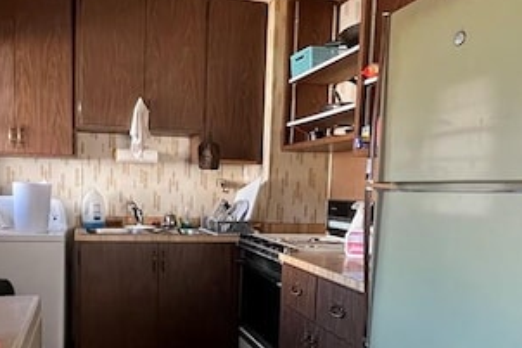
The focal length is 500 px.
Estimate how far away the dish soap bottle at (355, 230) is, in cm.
202.5
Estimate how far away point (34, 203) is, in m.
2.855
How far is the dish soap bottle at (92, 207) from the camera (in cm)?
329.9
